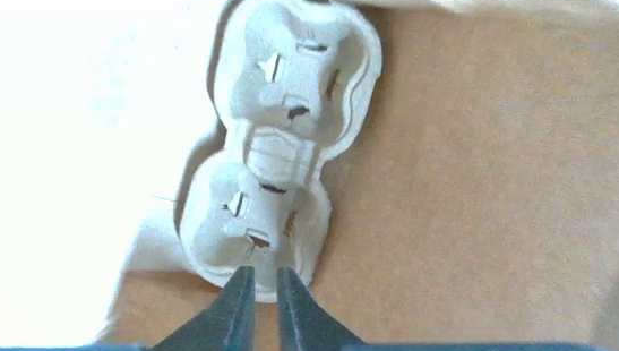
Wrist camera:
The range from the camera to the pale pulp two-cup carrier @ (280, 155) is 373 mm.
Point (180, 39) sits 353 mm from the camera.
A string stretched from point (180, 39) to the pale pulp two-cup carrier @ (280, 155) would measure 112 mm.
